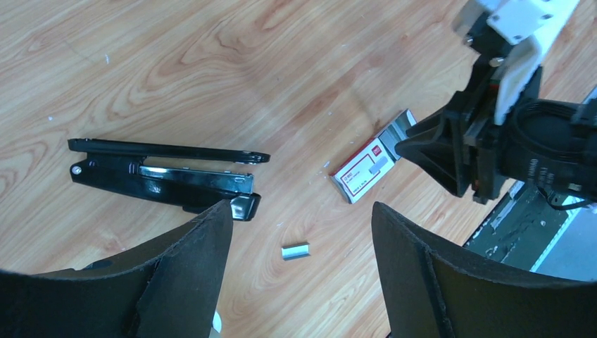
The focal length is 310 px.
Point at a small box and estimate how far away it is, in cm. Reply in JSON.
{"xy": [365, 167], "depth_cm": 32.8}
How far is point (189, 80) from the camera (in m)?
0.27
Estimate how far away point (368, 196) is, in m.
0.34
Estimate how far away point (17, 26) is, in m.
0.23
